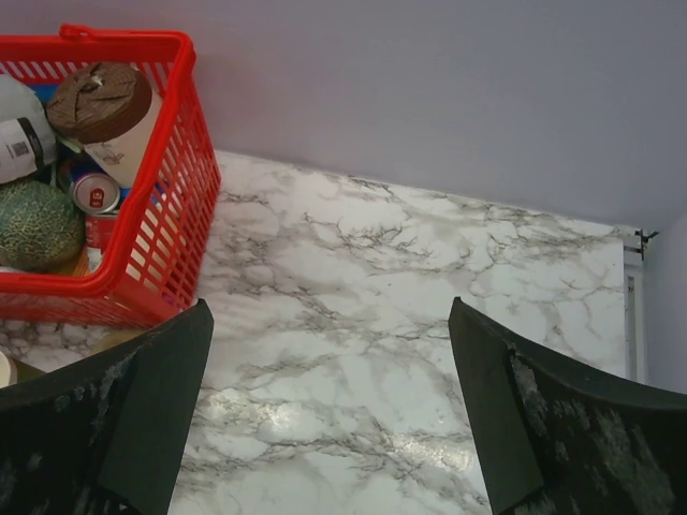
> how far apart pixel column 263, row 484 and the red basket @ column 193, row 161
About 40.3 centimetres
> How far back from the lens is the red basket @ column 193, row 161?
About 53.6 centimetres
> With pixel column 495, row 347 as zero, what's the depth of pixel column 495, row 312?
About 45.8 centimetres
> distance from camera to pixel column 359, row 391?
About 52.9 centimetres
